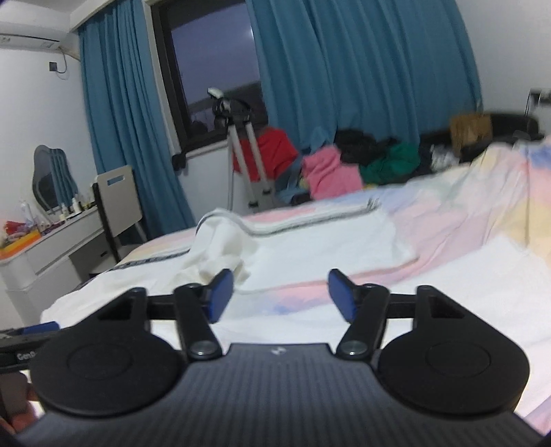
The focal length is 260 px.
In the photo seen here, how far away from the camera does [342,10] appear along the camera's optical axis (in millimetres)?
1319

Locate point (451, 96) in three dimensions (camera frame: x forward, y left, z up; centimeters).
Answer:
(151.7, -134.0, 93.2)

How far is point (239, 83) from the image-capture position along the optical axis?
169.9cm

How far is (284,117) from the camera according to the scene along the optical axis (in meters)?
1.627

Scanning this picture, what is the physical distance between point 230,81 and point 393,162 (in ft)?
4.291

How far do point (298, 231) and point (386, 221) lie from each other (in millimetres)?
183

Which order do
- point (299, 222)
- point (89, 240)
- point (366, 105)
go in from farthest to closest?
point (366, 105) → point (89, 240) → point (299, 222)

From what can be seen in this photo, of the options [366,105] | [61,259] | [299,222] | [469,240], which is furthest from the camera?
[366,105]

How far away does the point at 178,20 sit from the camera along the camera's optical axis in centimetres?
151.3

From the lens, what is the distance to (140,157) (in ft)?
5.662

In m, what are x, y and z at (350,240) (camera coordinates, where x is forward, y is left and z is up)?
(0.453, -0.128, -0.045)

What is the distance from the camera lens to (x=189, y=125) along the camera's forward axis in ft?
6.086

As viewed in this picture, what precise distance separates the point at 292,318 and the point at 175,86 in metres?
1.997

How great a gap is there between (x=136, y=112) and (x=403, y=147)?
179.5cm

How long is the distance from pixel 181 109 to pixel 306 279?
1886 mm

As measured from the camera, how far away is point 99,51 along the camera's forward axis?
1397 millimetres

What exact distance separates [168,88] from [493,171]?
2.104m

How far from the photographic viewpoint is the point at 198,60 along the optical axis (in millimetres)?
1655

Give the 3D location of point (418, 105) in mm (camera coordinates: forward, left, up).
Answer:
(1563, -1016, 813)

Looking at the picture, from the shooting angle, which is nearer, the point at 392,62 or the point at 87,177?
the point at 392,62

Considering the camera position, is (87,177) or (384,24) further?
(87,177)

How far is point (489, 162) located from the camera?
0.501 metres
